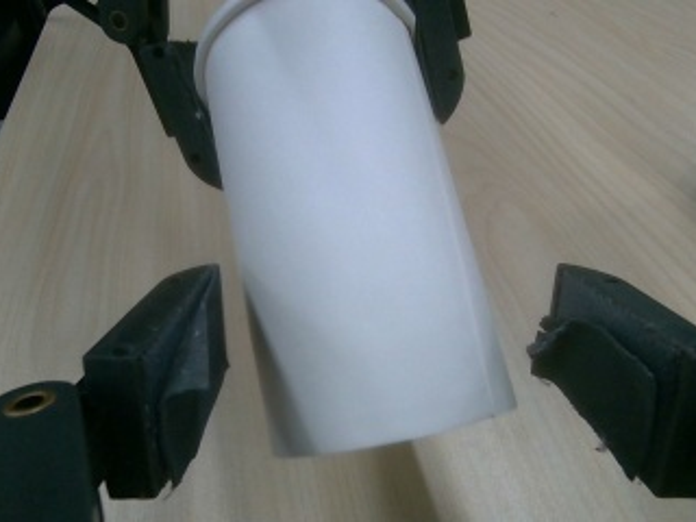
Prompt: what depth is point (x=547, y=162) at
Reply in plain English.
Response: Depth: 23.9cm.

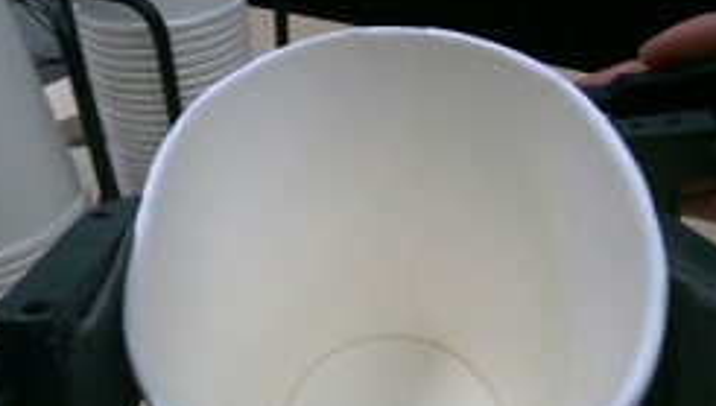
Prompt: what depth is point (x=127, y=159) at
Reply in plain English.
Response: Depth: 28.4cm.

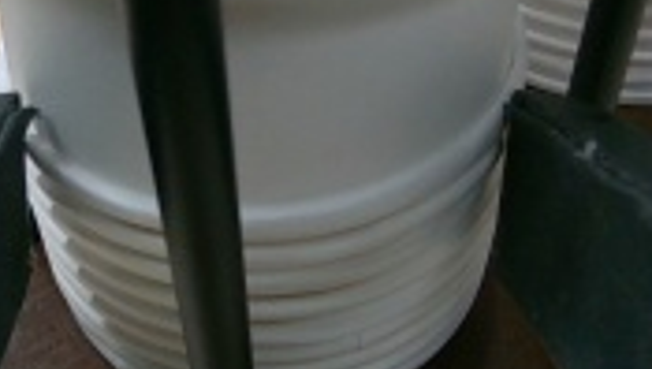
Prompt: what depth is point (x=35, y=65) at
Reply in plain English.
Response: Depth: 7.7cm.

